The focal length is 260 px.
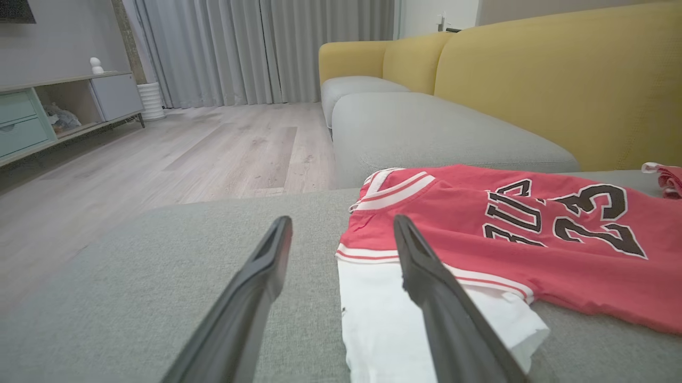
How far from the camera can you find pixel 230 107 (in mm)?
3208

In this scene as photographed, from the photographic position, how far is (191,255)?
0.267 m

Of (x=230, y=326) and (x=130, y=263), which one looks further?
(x=130, y=263)

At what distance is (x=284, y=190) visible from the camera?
1213 mm

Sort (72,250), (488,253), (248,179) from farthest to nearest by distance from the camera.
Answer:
(248,179), (72,250), (488,253)

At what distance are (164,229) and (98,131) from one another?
2.883 meters

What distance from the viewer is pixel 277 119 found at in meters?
2.501

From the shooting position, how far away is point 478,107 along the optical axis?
1095 mm

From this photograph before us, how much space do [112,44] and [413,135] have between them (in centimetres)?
328.0

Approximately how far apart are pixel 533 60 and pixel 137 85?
3107mm

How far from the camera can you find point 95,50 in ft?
7.244

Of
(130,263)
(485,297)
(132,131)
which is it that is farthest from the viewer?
(132,131)

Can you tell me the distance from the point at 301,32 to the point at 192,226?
3445mm

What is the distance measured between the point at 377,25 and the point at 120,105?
111.64 inches

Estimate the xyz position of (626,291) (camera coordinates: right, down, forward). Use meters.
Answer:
(0.224, 0.070, 0.191)

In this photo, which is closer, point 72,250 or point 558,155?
point 558,155

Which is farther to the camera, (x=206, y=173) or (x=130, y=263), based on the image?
(x=206, y=173)

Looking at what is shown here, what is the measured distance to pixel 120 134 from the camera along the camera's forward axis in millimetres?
2213

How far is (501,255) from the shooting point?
22.7cm

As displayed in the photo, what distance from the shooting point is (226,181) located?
4.296 ft

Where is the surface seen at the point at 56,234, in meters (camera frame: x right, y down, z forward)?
(-1.072, 0.123, 0.930)

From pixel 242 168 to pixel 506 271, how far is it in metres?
1.430

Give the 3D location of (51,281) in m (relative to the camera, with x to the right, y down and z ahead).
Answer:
(-0.300, 0.083, 0.253)
